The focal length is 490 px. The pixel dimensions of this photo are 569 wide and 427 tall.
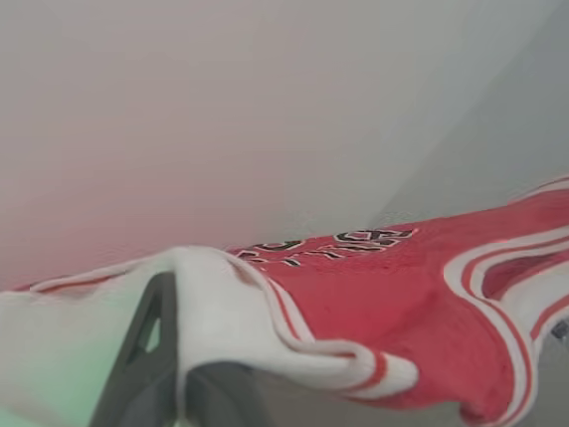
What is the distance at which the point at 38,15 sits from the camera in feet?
0.817

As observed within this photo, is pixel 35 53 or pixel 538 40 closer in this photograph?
pixel 35 53

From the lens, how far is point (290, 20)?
0.355m

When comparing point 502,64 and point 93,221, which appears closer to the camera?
point 93,221

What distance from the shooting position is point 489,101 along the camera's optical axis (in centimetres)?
59.0

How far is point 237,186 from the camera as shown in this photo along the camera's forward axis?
0.448 metres

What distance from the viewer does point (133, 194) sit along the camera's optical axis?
38.2cm

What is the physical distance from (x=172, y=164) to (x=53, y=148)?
3.93 inches

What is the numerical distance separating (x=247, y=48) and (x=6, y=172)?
0.188 metres

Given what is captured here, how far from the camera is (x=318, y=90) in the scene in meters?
0.423

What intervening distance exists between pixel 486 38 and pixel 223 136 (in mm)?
281

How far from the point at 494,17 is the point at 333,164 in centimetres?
19.3

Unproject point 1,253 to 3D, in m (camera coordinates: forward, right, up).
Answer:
(0.343, -0.218, -0.030)

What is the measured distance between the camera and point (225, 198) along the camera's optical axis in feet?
1.482

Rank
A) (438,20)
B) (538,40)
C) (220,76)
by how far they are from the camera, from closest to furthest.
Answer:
(220,76) < (438,20) < (538,40)

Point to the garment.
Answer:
[408,298]

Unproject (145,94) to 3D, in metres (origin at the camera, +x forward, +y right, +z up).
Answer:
(0.325, -0.095, 0.082)

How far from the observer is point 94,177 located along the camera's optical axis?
34.8cm
